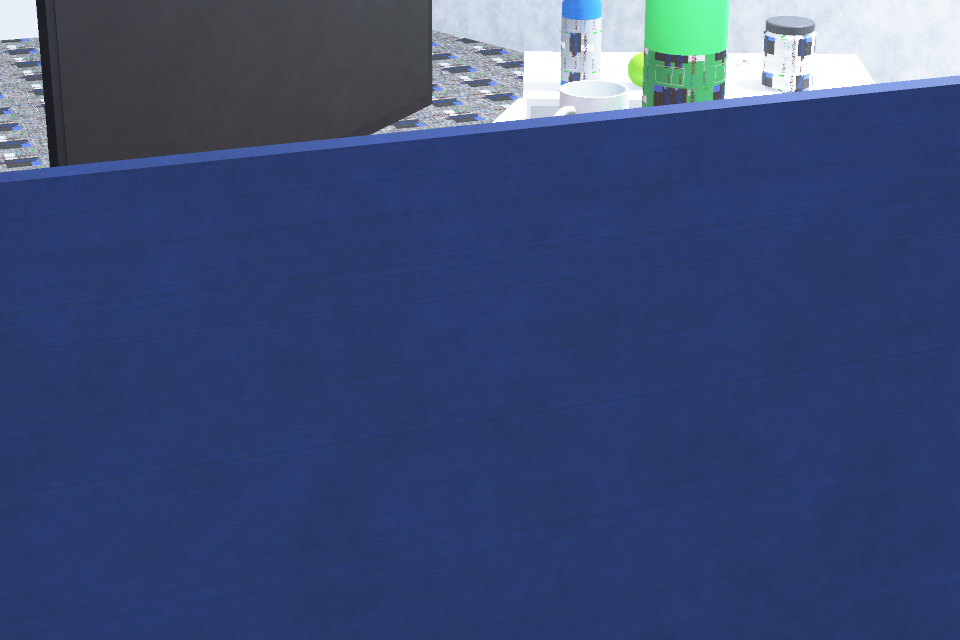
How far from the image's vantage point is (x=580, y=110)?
6.841ft

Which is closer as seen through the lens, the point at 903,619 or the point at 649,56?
the point at 903,619

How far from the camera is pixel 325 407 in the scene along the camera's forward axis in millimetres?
1207

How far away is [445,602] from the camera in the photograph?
129.2 centimetres

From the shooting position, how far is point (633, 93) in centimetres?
302.3

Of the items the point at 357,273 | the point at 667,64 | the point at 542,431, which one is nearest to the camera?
the point at 357,273

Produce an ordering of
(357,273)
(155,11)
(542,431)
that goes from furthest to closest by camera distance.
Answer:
(155,11) > (542,431) > (357,273)

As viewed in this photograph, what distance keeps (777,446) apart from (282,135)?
512mm

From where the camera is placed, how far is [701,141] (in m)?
1.24

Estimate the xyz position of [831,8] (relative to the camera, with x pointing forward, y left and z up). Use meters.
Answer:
(5.013, -0.926, 0.820)

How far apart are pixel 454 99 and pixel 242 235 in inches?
168.40

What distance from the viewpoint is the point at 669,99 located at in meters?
2.00

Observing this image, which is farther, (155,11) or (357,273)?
(155,11)

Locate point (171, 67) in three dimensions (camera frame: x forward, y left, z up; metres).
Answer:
(1.436, 0.233, 0.190)

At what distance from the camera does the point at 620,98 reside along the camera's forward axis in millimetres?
2088

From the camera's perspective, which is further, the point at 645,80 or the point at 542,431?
the point at 645,80

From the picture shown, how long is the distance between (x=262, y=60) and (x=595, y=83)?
0.68 m

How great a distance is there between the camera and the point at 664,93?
2001 mm

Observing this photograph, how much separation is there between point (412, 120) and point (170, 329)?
406.6 cm

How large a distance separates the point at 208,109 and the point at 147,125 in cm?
8.0

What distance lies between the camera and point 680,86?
1.99 m

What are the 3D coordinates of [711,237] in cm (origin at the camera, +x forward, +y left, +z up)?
(126.7, -15.4, 5.5)

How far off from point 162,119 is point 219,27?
97 millimetres
